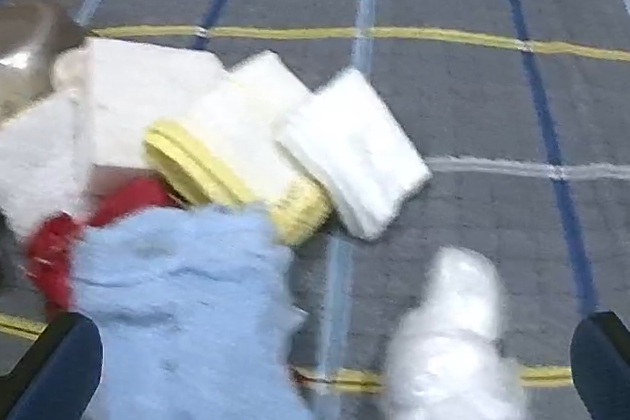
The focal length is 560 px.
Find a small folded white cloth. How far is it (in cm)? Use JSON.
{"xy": [354, 151], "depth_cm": 23.2}
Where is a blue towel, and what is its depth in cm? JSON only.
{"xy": [204, 374], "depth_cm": 14.9}
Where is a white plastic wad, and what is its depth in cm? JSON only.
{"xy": [454, 397], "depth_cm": 16.0}
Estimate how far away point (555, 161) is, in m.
0.27
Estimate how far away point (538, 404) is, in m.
0.18
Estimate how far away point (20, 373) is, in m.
0.08
